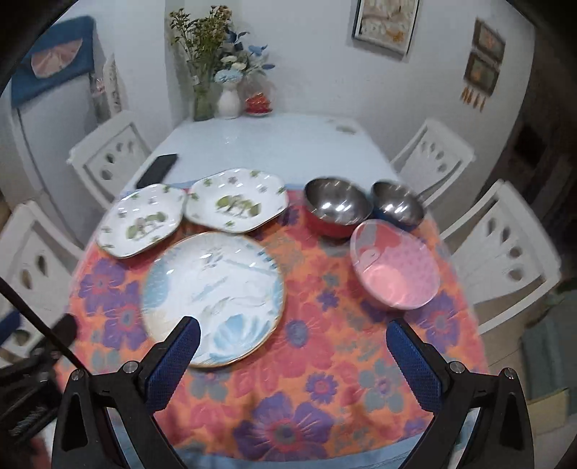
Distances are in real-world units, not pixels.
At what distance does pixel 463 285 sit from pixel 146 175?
96.8 centimetres

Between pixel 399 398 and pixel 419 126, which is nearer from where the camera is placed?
pixel 399 398

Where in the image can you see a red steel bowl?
(337, 211)

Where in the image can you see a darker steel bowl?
(397, 209)

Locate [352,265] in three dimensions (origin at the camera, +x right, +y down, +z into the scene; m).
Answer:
(0.102, 0.014, 0.354)

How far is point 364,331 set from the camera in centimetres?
28.6

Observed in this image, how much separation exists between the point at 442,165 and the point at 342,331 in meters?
0.750

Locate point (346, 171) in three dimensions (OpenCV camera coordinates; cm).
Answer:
(15.2, -23.0, 55.5)

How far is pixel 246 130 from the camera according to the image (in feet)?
2.244

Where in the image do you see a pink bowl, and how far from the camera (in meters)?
(397, 265), 0.342 meters

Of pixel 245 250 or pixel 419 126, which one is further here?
pixel 419 126

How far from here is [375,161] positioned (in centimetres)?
62.2

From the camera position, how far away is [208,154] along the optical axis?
1.840 feet

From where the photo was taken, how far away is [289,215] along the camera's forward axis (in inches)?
16.15

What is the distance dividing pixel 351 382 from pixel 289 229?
10.42 inches

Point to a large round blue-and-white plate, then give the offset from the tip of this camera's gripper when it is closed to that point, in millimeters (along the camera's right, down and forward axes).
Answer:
(213, 299), offset (-107, 23, 160)

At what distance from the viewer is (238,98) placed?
0.716 meters

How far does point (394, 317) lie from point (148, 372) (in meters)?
0.321

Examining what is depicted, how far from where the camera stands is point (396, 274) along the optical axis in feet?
1.126

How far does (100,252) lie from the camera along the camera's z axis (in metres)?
0.317

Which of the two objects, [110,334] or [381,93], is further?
[381,93]
